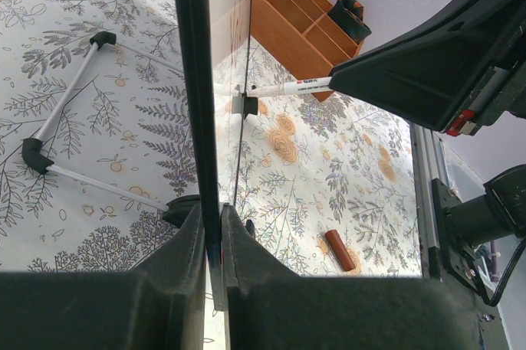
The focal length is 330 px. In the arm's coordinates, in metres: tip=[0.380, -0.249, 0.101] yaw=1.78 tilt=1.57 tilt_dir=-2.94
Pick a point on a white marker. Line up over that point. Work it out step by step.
White marker: pixel (317, 85)
Going straight down, the gripper lands at: (142, 278)
Error right in the picture ≈ 0.076 m
Error up in the picture ≈ 0.125 m
Picture right, in the arm's axes = (cos(yaw), sin(yaw)) = (cos(1.78), sin(1.78)) = (-0.208, 0.978)
Picture up, in the arm's axes = (-sin(yaw), cos(yaw)) = (-0.978, -0.208)
Move = error right * picture right + error up * picture up = 0.076 * (-0.208, 0.978) + 0.125 * (-0.978, -0.208) = (-0.138, 0.048) m
Goal = tip + move = (0.380, -0.249) + (-0.138, 0.048) = (0.242, -0.201) m
Length of the move = sqrt((-0.138)^2 + 0.048^2) = 0.146 m
Lined up already (within 0.02 m)? 0.146 >= 0.02, so no
